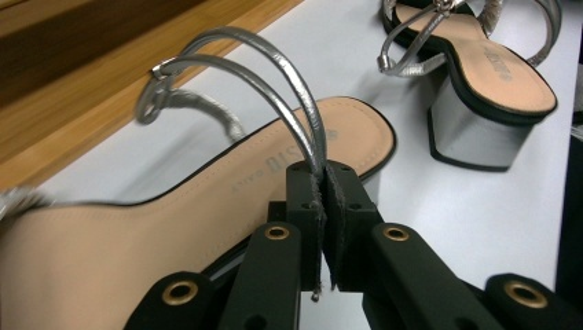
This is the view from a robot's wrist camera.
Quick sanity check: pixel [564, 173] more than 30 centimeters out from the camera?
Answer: no
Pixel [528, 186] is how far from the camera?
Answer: about 19.0 centimeters
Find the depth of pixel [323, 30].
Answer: about 29.0 centimeters
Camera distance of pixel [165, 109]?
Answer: about 22.1 centimeters
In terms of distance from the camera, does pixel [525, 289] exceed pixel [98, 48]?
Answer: no
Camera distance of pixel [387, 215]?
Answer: about 17.6 centimeters
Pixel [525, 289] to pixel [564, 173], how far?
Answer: about 20.0 centimeters
